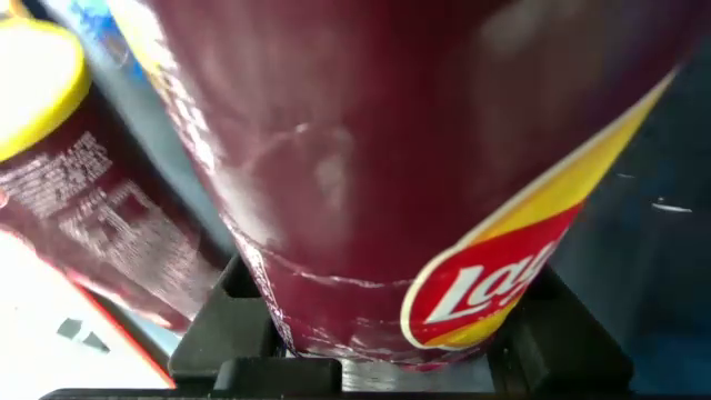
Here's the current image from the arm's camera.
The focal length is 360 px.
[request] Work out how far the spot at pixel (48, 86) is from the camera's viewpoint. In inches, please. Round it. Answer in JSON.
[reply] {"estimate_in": 5}
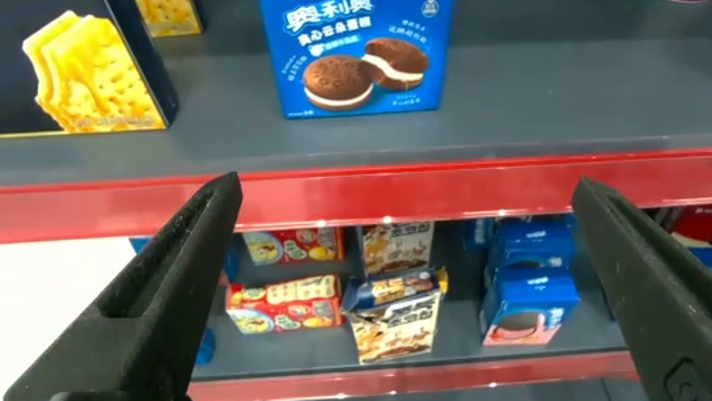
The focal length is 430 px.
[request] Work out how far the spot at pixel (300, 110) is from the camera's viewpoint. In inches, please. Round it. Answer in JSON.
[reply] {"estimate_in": 11}
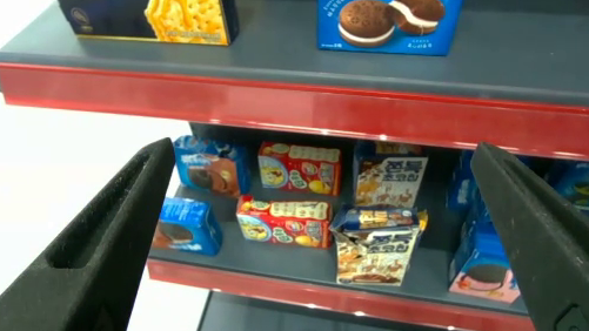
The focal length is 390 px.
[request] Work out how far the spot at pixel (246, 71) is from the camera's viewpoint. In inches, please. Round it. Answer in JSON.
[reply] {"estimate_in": 12}
